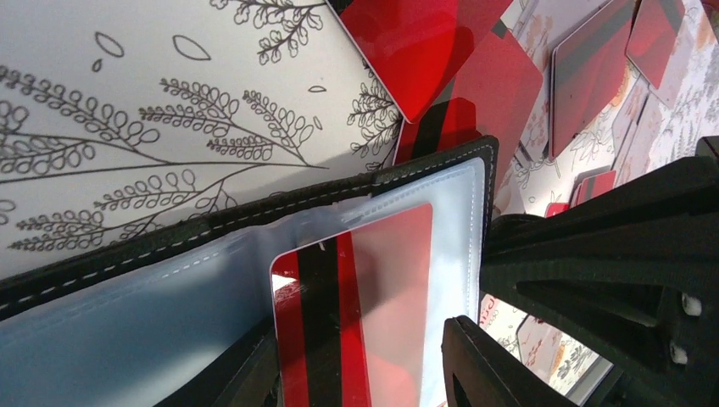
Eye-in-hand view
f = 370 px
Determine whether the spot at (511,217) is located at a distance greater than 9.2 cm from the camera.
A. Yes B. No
A

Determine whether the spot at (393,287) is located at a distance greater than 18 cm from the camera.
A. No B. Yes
A

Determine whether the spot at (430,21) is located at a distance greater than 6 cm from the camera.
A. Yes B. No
A

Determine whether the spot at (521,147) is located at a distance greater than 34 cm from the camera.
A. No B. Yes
A

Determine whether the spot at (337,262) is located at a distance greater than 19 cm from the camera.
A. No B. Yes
A

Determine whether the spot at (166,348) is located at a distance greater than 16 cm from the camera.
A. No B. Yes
A

